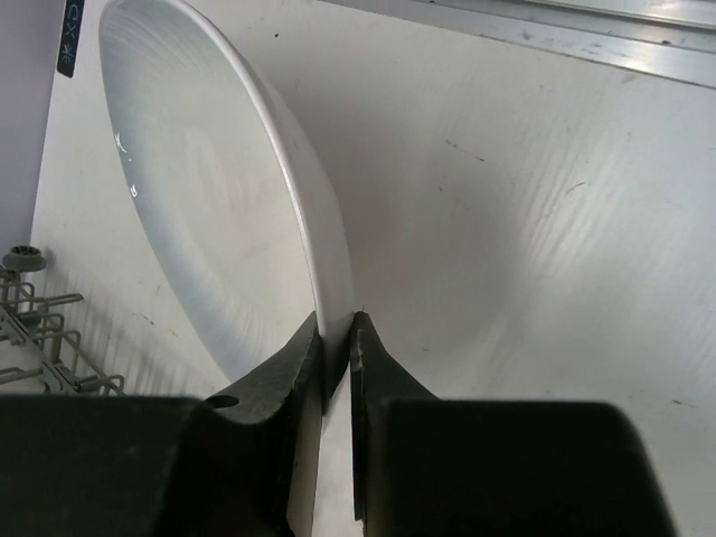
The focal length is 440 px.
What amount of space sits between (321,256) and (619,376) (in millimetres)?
157

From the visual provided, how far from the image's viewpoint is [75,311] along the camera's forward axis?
1.483 feet

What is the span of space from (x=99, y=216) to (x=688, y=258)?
0.455 metres

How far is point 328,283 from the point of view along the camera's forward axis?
127mm

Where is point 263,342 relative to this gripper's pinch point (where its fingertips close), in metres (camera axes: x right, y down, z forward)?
(-0.043, 0.019, 0.078)

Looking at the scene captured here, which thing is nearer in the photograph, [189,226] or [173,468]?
[173,468]

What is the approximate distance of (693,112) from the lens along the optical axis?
177mm

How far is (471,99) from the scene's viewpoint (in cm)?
22.4

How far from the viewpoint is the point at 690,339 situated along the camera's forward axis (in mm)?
183

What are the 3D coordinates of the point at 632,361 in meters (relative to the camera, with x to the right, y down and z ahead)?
(0.123, 0.039, 0.194)

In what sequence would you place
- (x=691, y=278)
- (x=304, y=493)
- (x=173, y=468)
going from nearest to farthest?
(x=173, y=468) → (x=304, y=493) → (x=691, y=278)

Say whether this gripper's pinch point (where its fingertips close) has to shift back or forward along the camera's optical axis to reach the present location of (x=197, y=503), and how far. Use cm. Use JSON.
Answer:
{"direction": "back", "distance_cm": 11.0}

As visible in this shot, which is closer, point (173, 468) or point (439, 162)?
point (173, 468)

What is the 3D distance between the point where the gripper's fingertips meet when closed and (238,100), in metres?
0.108

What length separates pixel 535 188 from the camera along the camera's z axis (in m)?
0.210

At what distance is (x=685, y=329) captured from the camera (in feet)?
0.602

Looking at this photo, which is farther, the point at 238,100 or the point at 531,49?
the point at 531,49

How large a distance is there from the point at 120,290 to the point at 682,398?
1.397 feet

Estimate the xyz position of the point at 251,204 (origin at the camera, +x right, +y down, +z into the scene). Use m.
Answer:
(-0.054, -0.036, 0.221)

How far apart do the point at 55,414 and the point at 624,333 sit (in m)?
0.217

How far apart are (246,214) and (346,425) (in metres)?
0.147

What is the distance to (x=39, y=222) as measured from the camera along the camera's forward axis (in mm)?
480

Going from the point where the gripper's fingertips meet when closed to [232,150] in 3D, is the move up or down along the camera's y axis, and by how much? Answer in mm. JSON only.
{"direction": "up", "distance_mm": 78}

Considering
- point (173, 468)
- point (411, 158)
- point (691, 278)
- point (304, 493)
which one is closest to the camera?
point (173, 468)

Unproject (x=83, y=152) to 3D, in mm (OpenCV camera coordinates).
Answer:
(-268, -119, 422)

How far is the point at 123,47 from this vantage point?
0.197 meters
